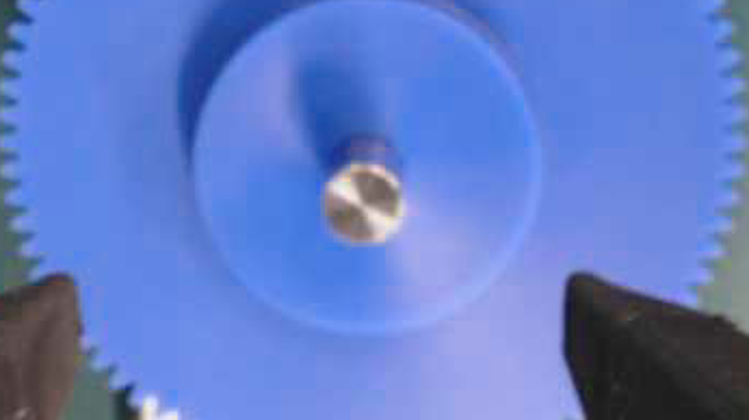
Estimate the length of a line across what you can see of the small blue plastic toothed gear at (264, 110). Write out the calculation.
Actual size ≈ 12.1 cm
Endpoints: (4, 92), (741, 145)
Size in the image = sqrt((741 - 4)^2 + (145 - 92)^2) = 739 px
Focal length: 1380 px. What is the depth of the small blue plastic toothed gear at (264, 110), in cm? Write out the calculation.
Distance = focal length * actual size / size in the image = 1380 * 12.1 / 739 = 22.6 cm
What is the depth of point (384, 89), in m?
0.215
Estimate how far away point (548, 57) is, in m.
0.221
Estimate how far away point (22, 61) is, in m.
0.226
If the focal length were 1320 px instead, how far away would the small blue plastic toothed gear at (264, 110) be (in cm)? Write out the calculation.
Distance = focal length * actual size / size in the image = 1320 * 12.1 / 739 = 21.6 cm
